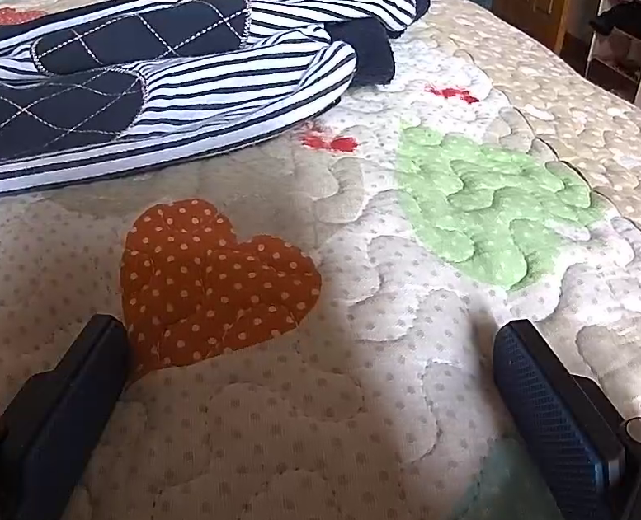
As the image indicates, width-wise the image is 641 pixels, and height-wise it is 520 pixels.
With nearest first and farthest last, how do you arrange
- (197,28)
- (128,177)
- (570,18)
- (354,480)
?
(354,480) → (128,177) → (197,28) → (570,18)

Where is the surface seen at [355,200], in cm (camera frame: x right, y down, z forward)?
(1.1, -1.9, 16.0)

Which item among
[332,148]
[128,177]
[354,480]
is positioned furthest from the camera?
[332,148]

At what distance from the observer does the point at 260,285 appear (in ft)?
0.419

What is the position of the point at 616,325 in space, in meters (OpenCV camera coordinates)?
(0.081, 0.021, 0.123)

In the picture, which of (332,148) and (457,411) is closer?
(457,411)

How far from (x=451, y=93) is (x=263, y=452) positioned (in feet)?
0.643

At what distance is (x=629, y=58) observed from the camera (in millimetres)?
1758

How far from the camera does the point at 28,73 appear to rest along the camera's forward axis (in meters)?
0.201

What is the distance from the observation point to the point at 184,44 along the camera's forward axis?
8.33 inches

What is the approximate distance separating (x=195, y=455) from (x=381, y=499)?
3.5cm

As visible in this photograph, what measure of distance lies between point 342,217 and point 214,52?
0.117 meters

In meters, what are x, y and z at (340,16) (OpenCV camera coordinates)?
(0.010, -0.114, 0.218)

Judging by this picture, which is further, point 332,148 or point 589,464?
point 332,148

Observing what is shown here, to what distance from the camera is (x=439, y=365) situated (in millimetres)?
112

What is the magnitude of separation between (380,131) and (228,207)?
0.253ft

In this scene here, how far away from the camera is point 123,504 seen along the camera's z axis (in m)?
0.080

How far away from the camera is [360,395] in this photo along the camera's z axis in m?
0.105

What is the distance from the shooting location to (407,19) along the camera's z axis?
0.791 ft

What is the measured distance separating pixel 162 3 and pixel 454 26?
0.671ft

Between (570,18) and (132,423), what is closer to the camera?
(132,423)

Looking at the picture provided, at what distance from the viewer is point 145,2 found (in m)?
0.219

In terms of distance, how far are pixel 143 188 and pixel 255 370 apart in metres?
0.078
